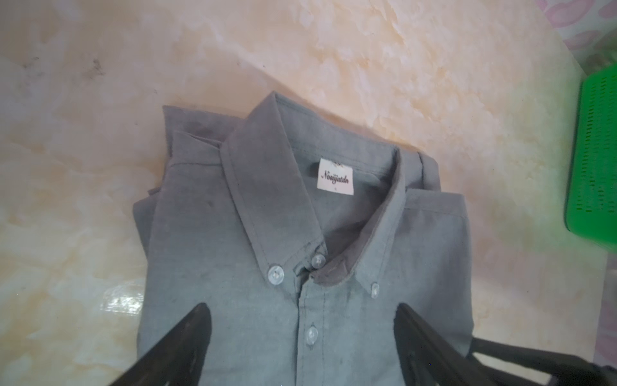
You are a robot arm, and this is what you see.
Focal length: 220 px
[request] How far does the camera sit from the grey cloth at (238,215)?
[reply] It's about 14.9 cm away.
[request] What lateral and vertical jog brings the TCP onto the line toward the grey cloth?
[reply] The move is 4.1 cm left and 0.8 cm up.
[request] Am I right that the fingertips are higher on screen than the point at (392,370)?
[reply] Yes.
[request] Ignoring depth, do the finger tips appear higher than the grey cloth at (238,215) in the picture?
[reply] No.
